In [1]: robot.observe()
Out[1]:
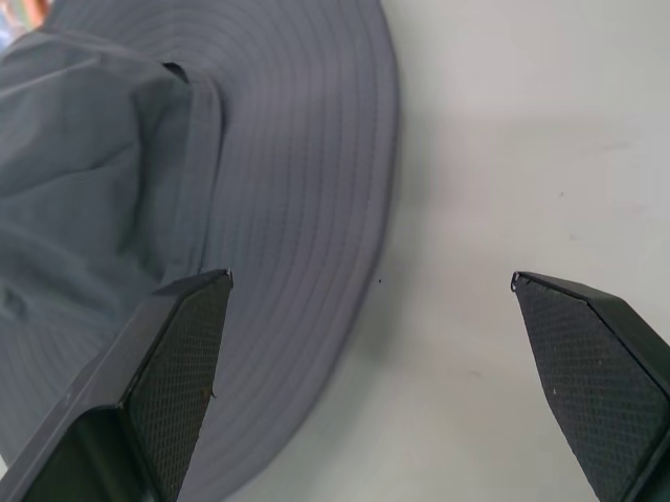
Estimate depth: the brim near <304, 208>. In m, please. 0.174 meters
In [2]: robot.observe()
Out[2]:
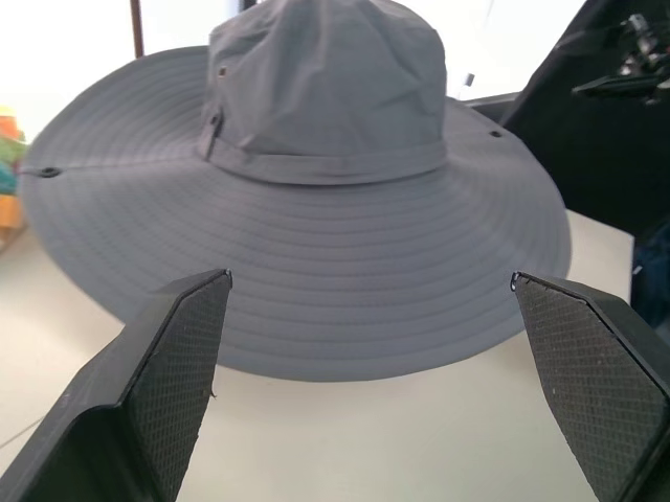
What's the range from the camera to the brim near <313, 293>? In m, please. 0.167 meters
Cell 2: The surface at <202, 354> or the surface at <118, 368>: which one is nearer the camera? The surface at <118, 368>
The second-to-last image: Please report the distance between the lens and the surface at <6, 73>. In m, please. 0.172 meters
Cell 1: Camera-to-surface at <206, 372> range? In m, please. 0.084 meters
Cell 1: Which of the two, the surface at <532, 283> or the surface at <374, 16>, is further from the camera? The surface at <374, 16>
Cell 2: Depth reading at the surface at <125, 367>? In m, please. 0.061 meters
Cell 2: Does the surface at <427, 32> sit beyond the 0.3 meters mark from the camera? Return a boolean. False
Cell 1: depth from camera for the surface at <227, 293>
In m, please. 0.098 meters
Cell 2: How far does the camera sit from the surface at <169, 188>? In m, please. 0.199 meters
